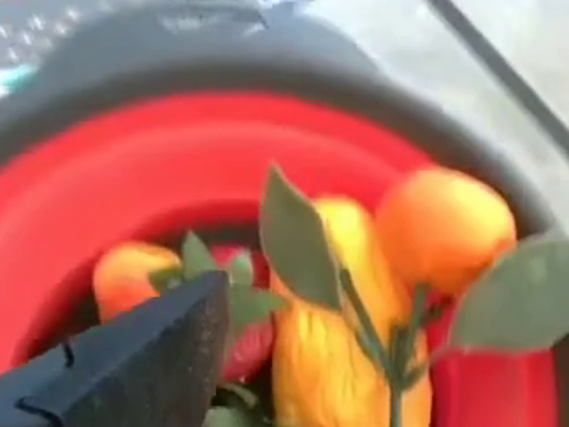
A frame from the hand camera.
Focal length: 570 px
- how far past the spot at pixel (27, 392) is the spot at pixel (218, 53), depth-wise
- 5 inches.
- Let me know the depth of the spot at pixel (232, 157).
- 8 inches.
- Tell me how far into the scene the spot at pixel (51, 250) sits, measured from the camera.
- 8 inches.
- Report the point-to-point distance between the spot at pixel (471, 108) and the spot at pixel (51, 250).
- 62 inches.
- If you measured straight from the spot at pixel (27, 392) to the spot at pixel (232, 157) with a ruler, what would you get?
- 6 inches.
